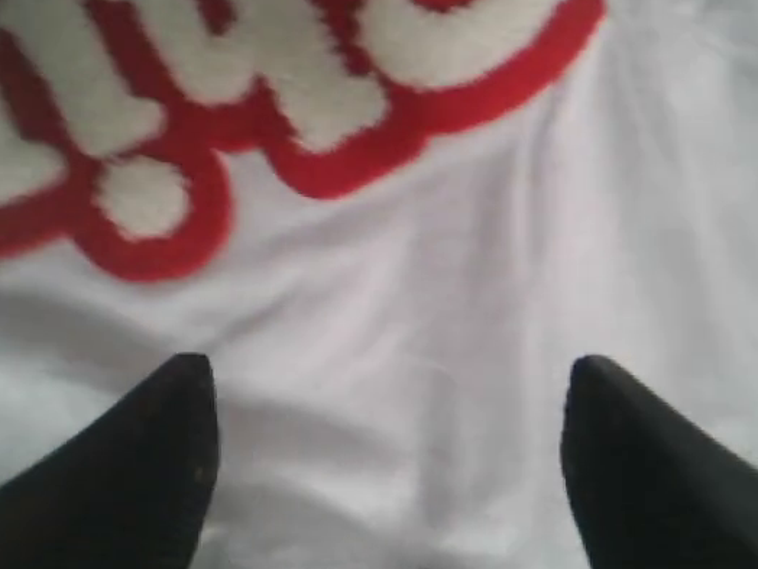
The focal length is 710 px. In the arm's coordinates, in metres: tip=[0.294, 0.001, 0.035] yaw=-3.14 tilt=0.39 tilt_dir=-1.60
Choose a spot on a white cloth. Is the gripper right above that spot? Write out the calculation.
White cloth: at (653, 217)
Going straight down, the gripper lands at: (388, 359)
Error right in the image ≈ 0.060 m
Error up in the image ≈ 0.034 m
Image right, in the arm's axes = (cos(yaw), sin(yaw)) = (cos(-3.14), sin(-3.14)) = (-1.000, -0.002)
Image up, in the arm's axes = (-sin(yaw), cos(yaw)) = (0.002, -1.000)
Move = error right * image right + error up * image up = 0.060 * (-1.000, -0.002) + 0.034 * (0.002, -1.000) = (-0.060, -0.034) m
Goal = tip + move = (0.294, 0.001) + (-0.060, -0.034) = (0.234, -0.033) m
Distance to move = sqrt((-0.060)^2 + (-0.034)^2) = 0.069 m
Lined up (within 0.02 m)? 0.069 >= 0.02, so no
